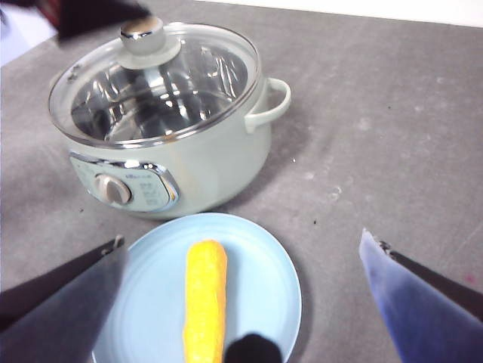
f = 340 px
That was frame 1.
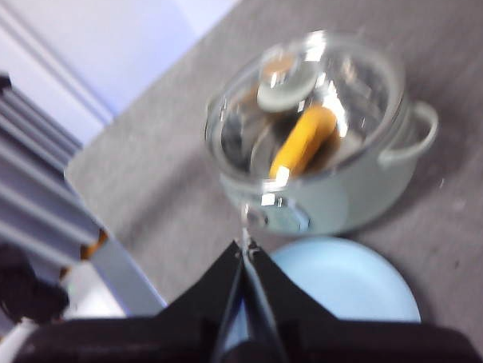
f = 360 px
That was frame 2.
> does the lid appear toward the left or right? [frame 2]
right
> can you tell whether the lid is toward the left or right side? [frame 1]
left
